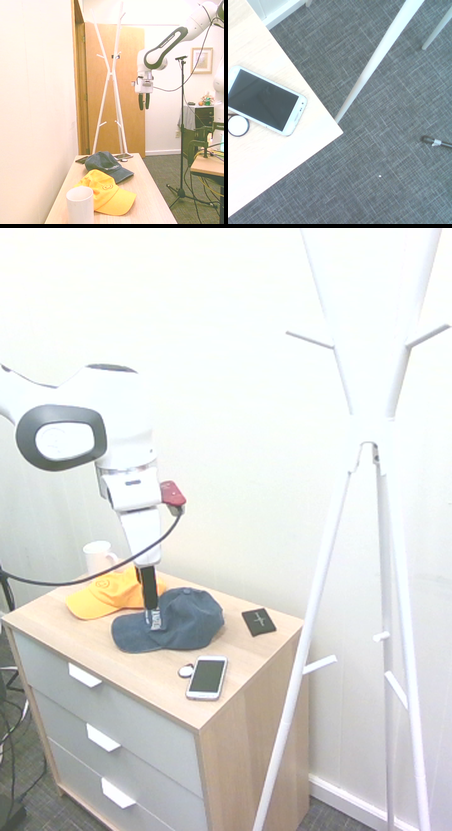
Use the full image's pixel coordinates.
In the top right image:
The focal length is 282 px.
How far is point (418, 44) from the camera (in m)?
1.23
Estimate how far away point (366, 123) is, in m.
1.22
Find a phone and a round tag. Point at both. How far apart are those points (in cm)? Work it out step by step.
Phone: pixel (264, 100), depth ~ 43.1 cm
Round tag: pixel (237, 125), depth ~ 43.5 cm
Offset in the image plane ~ 5.7 cm
Depth offset = 43.5 - 43.1 = 0.4 cm
Total distance = sqrt(offset in the image plane**2 + depth offset**2) = sqrt(5.7**2 + 0.4**2) = 5.7 cm
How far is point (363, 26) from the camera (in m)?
1.26
